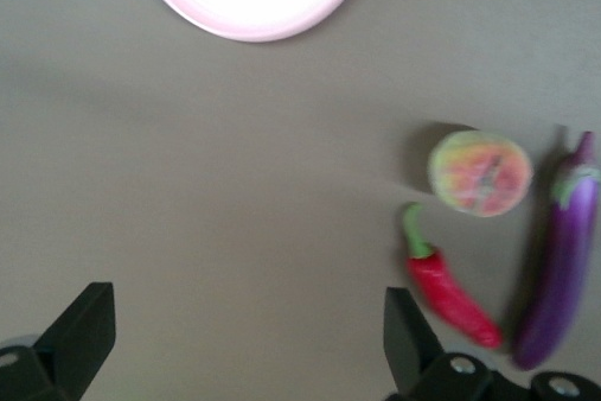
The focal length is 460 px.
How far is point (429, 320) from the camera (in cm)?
48.2
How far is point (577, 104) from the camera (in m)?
0.421
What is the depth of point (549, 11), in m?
0.403
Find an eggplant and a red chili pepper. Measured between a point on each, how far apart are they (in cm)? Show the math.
Eggplant: pixel (544, 324), depth ≈ 43.9 cm
Red chili pepper: pixel (445, 294), depth ≈ 43.9 cm
Offset in the image plane ≈ 10.1 cm
Depth offset = 43.9 − 43.9 = 0.0 cm
Straight-line distance = √(offset in the image plane² + depth offset²) = √(10.1² + 0.0²) = 10.1 cm
